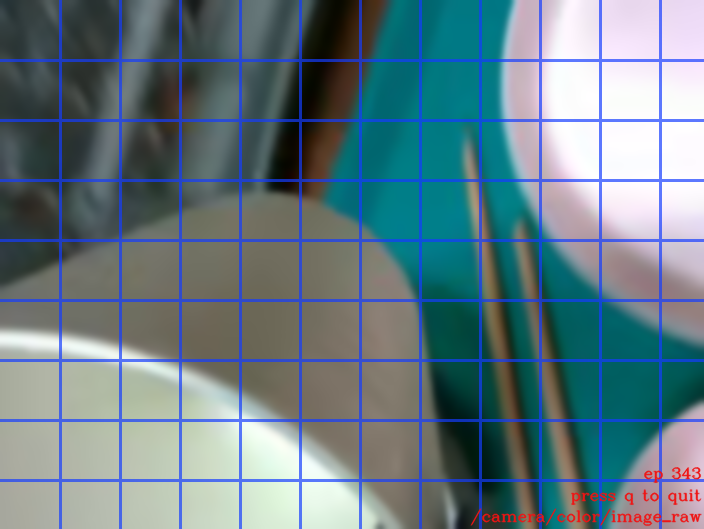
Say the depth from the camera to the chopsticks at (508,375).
295mm
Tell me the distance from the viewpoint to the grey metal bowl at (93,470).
129mm
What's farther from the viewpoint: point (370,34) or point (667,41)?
point (370,34)
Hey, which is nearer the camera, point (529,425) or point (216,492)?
point (216,492)
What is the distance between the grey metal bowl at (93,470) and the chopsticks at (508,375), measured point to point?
195mm
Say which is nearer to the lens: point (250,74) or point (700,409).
point (700,409)
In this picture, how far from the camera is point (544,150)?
274mm
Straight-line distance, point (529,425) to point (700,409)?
70mm
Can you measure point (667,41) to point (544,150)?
57mm
